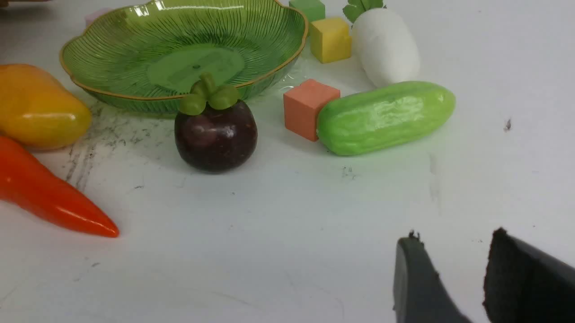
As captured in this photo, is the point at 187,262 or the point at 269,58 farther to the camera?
the point at 269,58

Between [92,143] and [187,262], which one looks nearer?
[187,262]

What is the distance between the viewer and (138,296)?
24.7cm

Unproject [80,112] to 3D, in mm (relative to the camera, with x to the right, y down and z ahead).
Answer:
(-176, -46, 335)

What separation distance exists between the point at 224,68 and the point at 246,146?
175 mm

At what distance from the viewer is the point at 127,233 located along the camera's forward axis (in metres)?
0.283

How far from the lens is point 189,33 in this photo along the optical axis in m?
0.498

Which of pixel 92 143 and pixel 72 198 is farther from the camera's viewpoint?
pixel 92 143

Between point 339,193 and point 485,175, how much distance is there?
112 millimetres

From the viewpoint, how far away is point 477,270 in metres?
0.249

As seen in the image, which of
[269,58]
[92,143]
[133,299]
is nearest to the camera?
[133,299]

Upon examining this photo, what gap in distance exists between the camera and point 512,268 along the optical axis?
9.5cm

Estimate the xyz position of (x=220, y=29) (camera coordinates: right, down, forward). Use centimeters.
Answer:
(-9.2, -17.1, 49.9)

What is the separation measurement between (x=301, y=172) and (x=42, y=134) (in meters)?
0.207

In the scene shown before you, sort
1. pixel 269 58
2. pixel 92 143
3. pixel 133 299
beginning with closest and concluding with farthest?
pixel 133 299 < pixel 92 143 < pixel 269 58

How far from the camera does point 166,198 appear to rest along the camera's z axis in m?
0.306

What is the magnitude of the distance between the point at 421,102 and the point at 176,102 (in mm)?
204

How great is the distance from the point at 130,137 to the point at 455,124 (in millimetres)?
287

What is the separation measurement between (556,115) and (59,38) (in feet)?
1.891

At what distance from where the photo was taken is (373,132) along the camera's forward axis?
0.312 m

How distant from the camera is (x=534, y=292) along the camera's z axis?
0.279 feet

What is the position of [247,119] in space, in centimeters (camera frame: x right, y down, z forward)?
(-3.6, -3.8, 30.7)

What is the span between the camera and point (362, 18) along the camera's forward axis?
1.383 ft
